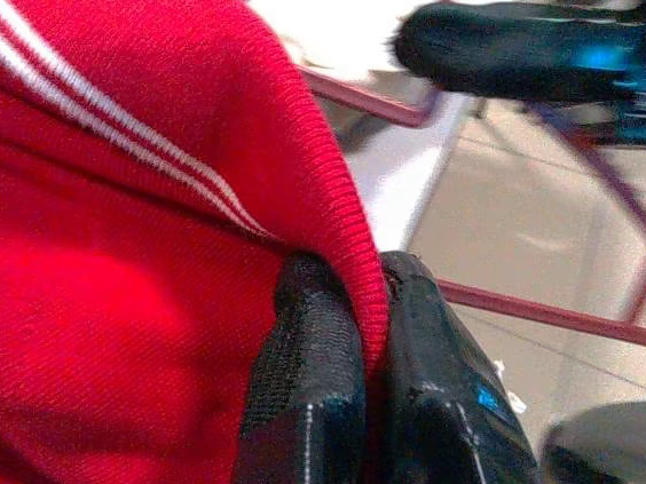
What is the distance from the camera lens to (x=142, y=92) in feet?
0.270

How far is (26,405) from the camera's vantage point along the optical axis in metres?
0.093

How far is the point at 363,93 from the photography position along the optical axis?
0.344m

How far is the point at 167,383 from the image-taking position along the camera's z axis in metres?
0.099

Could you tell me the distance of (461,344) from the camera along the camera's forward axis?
0.066 m

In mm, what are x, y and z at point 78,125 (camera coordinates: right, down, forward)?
(-50, -24, 93)

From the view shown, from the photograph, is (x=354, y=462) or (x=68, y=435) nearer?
(x=354, y=462)

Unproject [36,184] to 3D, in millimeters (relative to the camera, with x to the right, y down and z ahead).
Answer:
(-69, -14, 110)

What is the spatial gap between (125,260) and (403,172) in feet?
1.021

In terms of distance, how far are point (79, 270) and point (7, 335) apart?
1.9 cm

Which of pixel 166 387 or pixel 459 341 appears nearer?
pixel 459 341

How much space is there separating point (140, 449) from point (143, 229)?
4.7 cm

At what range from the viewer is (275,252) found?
0.326 ft

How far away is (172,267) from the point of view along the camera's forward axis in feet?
0.343

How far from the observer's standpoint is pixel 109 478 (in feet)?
0.329

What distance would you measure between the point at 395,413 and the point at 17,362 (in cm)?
7.9

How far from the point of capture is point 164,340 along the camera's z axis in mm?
100

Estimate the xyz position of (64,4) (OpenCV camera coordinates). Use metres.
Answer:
(-0.045, -0.042, 0.079)

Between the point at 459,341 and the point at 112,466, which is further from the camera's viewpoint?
the point at 112,466

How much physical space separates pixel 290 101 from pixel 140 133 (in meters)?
0.038
